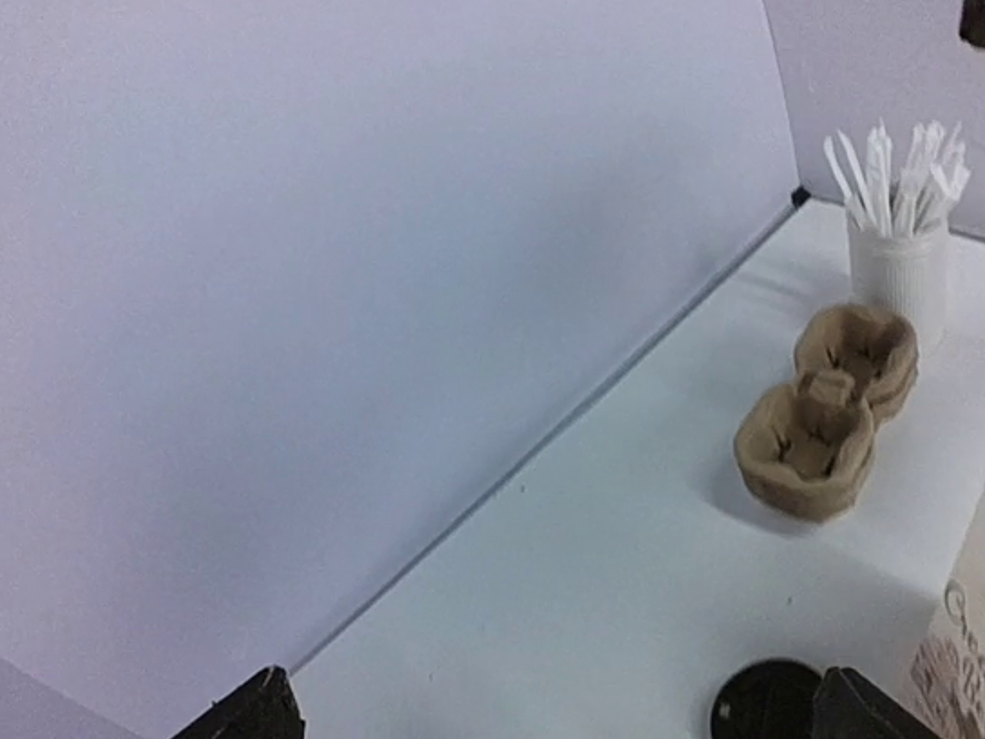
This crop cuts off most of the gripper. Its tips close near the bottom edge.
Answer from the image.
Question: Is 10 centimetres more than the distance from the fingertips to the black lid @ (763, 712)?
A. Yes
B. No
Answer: B.

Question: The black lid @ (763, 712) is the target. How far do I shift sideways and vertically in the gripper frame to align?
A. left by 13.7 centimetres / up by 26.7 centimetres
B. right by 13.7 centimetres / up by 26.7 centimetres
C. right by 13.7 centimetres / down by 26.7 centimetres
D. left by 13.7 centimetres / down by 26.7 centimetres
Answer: C.

